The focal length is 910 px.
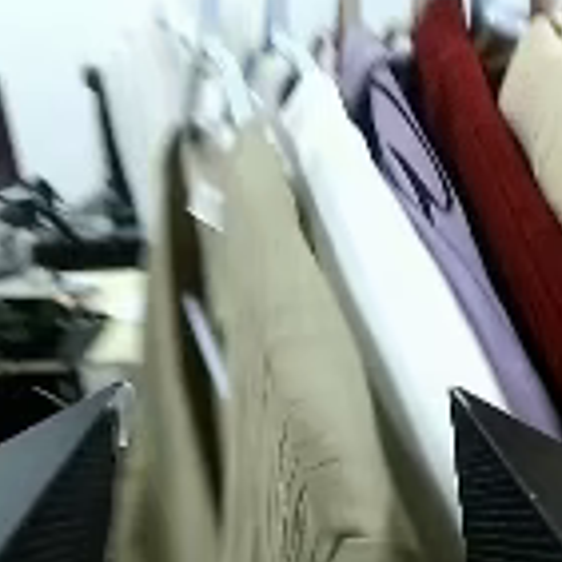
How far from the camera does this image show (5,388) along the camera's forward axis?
2910 mm

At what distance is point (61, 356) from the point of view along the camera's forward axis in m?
2.841

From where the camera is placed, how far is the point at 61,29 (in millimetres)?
3645

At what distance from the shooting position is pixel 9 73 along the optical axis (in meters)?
3.768

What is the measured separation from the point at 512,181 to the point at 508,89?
0.113 ft

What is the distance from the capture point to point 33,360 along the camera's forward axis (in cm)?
285.4

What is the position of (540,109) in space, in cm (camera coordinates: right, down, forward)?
(8.5, -5.6, 30.2)

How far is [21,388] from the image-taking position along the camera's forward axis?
2.889 metres

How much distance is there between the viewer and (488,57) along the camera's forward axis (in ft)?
1.079

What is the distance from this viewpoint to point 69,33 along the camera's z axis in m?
3.644

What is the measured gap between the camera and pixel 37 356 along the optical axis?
287.6cm

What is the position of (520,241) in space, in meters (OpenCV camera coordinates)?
(0.078, -0.013, 0.298)

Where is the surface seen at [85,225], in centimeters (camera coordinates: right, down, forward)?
(-86.4, -24.6, 405.6)
